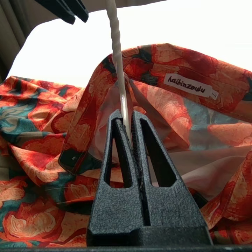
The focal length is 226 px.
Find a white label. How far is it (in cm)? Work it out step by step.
Location: (190, 86)
Endpoints: (165, 77), (217, 95)
Apparent span = √((217 - 165)² + (95 - 77)²) = 55 px
Physical span ≈ 5.3 cm
Distance = focal length × physical span / apparent span = 226 × 5.3 / 55 = 21.8 cm
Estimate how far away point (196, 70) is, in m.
0.21
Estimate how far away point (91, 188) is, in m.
0.23
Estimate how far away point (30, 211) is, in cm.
24.9
